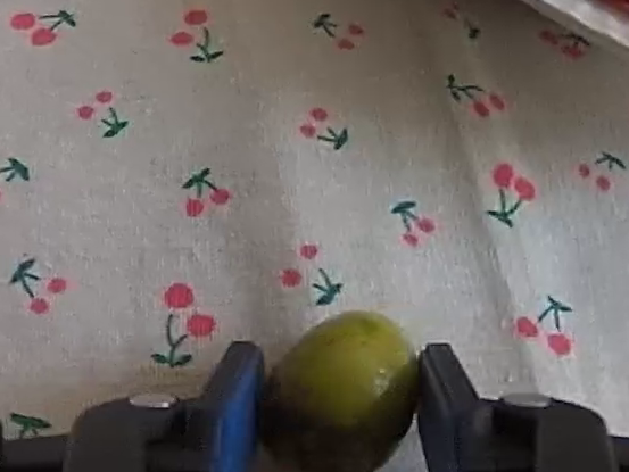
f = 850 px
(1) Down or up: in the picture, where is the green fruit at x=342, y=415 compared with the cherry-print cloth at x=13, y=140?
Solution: down
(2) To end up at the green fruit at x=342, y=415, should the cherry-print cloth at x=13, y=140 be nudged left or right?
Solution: right
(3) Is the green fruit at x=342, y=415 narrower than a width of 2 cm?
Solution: no
